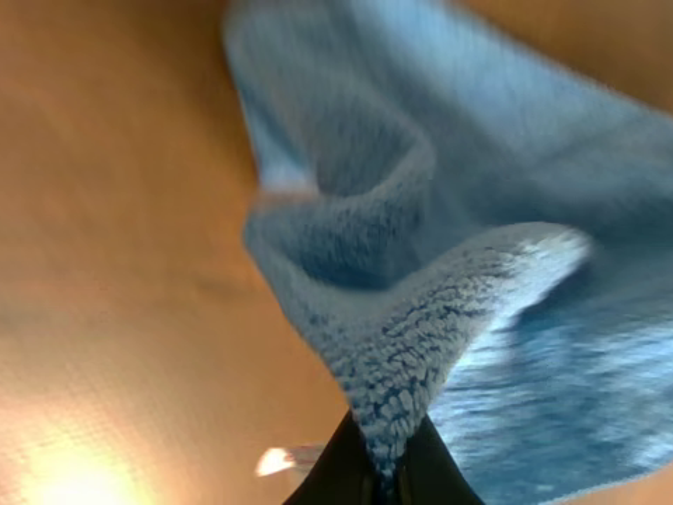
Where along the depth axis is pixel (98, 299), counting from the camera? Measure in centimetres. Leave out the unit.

20.8

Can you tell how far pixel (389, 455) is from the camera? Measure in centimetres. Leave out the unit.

6.9

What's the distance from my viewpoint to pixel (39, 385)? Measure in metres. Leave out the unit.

0.203

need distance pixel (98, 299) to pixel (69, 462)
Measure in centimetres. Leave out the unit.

7.5

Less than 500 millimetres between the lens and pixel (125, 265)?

Yes.

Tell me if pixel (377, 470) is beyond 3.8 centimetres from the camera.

Yes.

